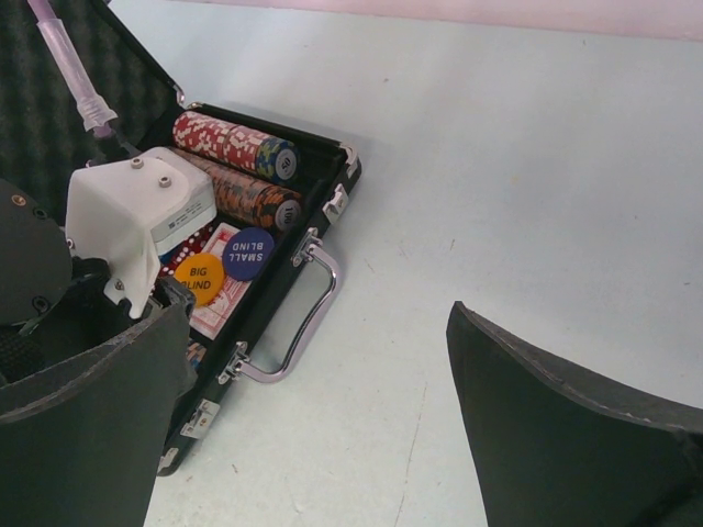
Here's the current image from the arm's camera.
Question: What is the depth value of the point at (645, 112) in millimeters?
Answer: 384

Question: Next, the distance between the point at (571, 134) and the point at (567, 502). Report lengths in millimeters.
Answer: 371

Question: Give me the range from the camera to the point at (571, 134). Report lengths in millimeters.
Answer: 392

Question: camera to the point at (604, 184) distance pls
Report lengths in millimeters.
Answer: 366

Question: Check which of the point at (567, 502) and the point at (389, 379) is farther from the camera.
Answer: point at (389, 379)

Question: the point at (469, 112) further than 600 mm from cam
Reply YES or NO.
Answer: NO.

